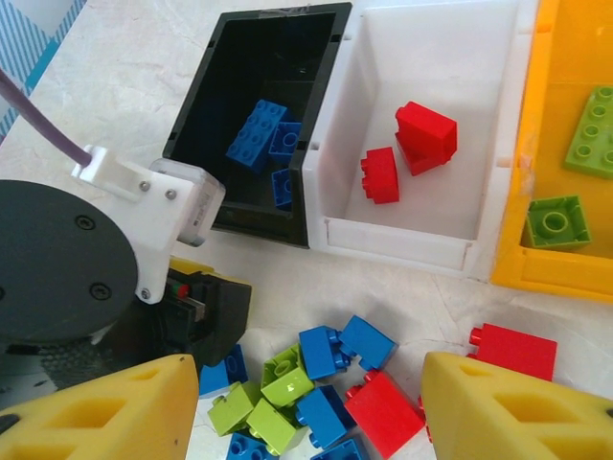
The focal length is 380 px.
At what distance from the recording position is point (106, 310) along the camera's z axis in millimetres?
118

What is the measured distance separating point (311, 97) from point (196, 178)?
112mm

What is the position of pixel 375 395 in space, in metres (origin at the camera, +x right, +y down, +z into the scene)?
(0.045, 0.100, 0.229)

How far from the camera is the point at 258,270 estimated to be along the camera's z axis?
320 mm

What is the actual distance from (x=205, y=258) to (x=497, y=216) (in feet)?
0.791

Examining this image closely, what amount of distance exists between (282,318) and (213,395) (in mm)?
76

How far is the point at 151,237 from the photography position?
178 mm

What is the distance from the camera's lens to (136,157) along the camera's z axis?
418mm

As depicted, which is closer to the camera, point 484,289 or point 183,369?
point 183,369

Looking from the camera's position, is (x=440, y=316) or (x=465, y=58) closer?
(x=440, y=316)

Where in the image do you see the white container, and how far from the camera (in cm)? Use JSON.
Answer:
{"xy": [397, 241], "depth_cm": 24.4}

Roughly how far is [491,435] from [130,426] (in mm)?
59

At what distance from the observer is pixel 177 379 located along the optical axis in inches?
3.19

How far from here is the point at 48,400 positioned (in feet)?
0.224

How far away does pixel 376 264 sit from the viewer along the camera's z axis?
0.287 metres

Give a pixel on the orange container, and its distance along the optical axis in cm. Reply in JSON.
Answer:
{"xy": [556, 278], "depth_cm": 21.1}

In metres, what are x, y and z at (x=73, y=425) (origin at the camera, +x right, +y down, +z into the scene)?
(-0.042, 0.036, 0.068)

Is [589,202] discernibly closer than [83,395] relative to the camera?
No

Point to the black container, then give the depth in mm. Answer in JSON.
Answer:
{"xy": [278, 81], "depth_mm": 378}

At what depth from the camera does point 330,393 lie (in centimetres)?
24.9
